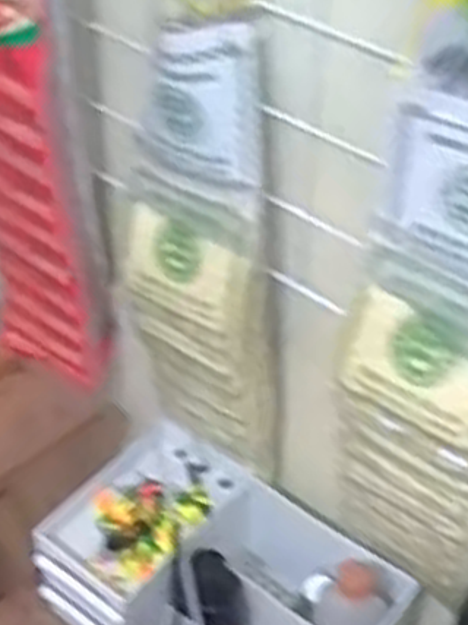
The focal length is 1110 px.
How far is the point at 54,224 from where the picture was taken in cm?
76.9

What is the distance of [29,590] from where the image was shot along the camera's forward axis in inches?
32.31

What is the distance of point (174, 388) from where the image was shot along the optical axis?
765mm

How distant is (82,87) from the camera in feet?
2.281

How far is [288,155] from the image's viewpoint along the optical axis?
622 millimetres

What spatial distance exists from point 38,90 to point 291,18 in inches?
7.05

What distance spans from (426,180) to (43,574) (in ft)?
1.368

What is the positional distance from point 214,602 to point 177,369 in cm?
17.1

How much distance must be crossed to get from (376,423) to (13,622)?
0.354 m

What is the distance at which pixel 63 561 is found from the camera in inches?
30.35

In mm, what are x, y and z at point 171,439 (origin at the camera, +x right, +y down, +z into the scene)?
(-47, 96, 831)

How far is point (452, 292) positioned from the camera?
0.553 meters

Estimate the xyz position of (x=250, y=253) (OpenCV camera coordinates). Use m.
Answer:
(0.009, -0.033, 0.635)

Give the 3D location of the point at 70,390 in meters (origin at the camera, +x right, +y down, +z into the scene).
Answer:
(-0.131, 0.062, 0.881)

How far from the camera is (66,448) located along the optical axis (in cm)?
86.3

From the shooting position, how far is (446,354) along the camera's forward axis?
565 mm

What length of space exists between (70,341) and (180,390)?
0.149m

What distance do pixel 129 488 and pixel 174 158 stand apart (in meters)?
0.287
